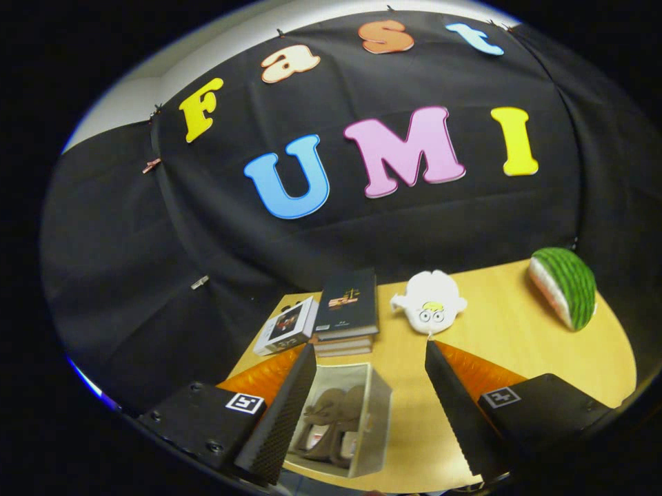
**Question:** Tell me how far into the scene pixel (468,180) sits, measured from the camera.
[A] 100 cm [B] 65 cm
**Answer:** [B]

**Question:** How far off is pixel (212,341) from pixel (411,111)?
[A] 427 cm [B] 201 cm [C] 138 cm [D] 293 cm
**Answer:** [C]

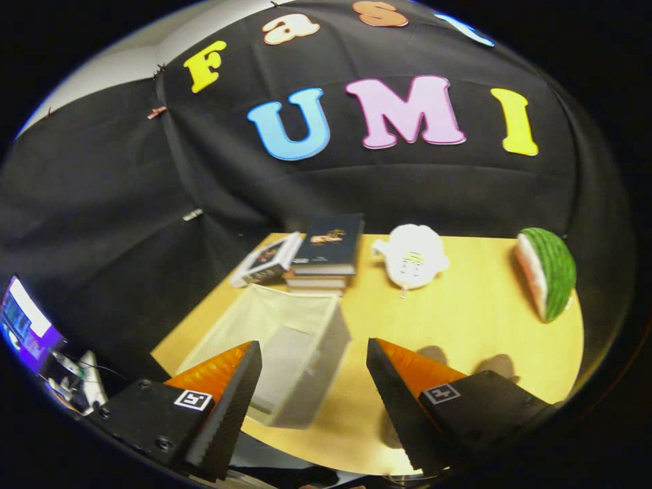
**Question:** Tell me how far into the scene pixel (304,212) sits, measured from the camera.
[A] 95 cm [B] 214 cm [C] 64 cm [D] 143 cm
**Answer:** [A]

**Question:** How far off is pixel (189,299) from pixel (470,127)?
[A] 42 cm [B] 147 cm [C] 97 cm [D] 64 cm
**Answer:** [B]

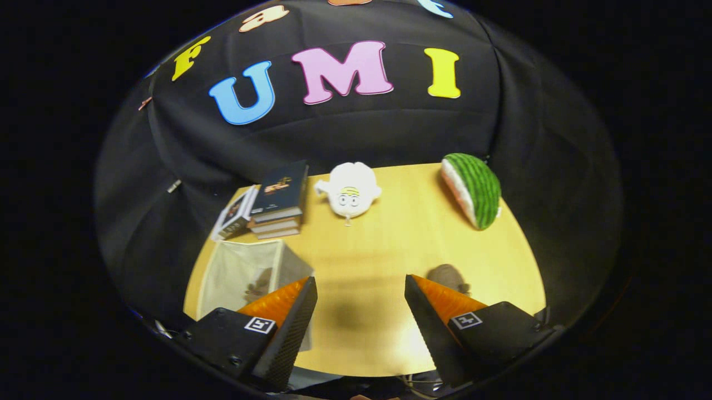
**Question:** Tell me how far into the scene pixel (217,210) sits, measured from the camera.
[A] 89 cm [B] 267 cm [C] 154 cm
**Answer:** [A]

**Question:** How far off is pixel (440,200) from pixel (341,195)?
[A] 54 cm [B] 93 cm [C] 18 cm [D] 31 cm
**Answer:** [D]

